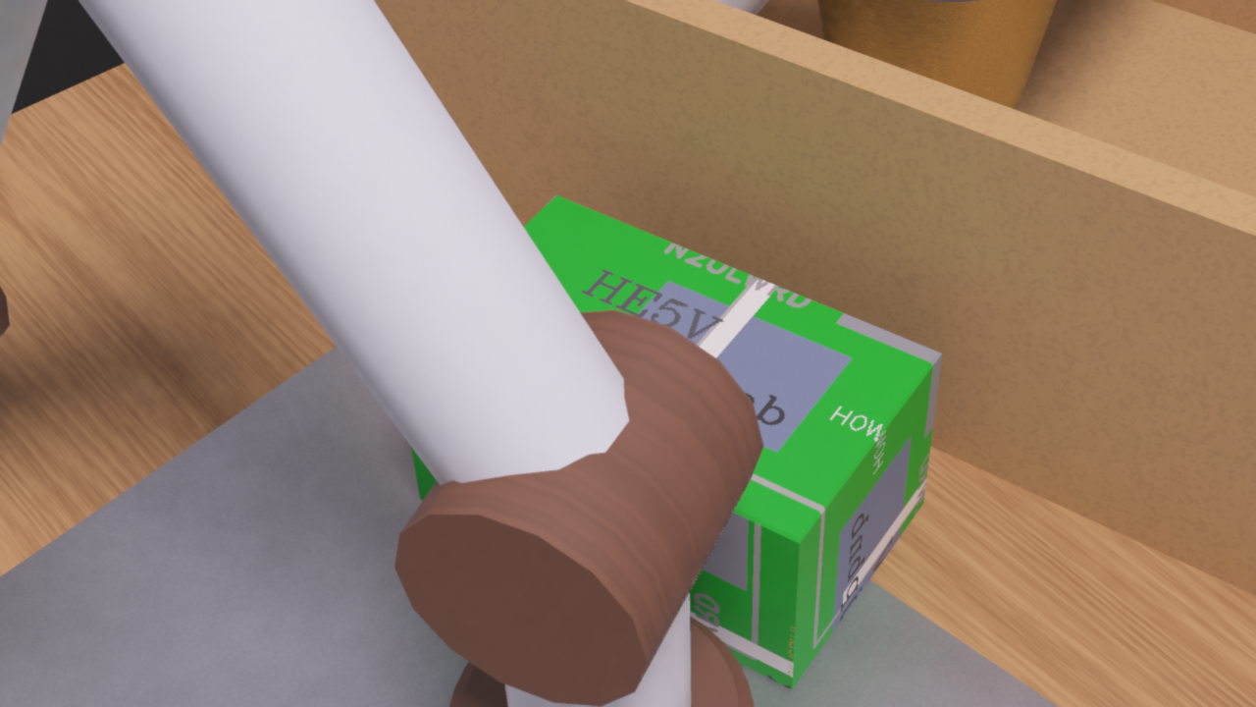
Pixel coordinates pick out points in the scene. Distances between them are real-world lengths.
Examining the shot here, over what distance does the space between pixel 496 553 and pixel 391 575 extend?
167mm

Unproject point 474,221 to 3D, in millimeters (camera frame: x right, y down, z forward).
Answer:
(-29, -25, 345)

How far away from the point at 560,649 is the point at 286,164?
11.6 centimetres

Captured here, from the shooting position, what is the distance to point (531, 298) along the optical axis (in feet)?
1.165

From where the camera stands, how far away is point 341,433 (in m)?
0.561

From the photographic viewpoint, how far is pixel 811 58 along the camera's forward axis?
48.8 cm

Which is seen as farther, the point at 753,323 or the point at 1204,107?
the point at 1204,107

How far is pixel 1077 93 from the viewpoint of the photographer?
0.664 m

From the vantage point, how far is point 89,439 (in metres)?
0.563

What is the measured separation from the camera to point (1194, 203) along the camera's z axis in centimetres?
44.2

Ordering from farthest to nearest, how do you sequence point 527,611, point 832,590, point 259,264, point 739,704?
point 259,264, point 832,590, point 739,704, point 527,611

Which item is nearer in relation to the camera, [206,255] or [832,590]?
[832,590]

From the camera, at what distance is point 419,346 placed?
1.137 feet

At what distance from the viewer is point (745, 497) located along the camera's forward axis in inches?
17.91

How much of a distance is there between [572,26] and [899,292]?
121 mm

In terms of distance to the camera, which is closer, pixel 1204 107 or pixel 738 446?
pixel 738 446

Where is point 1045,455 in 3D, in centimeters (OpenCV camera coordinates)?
(11.9, 2.9, 52.2)

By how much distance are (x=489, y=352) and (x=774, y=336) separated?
0.159 metres

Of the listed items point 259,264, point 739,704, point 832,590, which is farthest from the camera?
point 259,264

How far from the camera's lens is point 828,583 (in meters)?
0.480

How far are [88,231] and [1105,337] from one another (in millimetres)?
349

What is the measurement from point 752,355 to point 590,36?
109mm

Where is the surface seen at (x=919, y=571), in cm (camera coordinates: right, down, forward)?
(8.2, 6.1, 51.7)
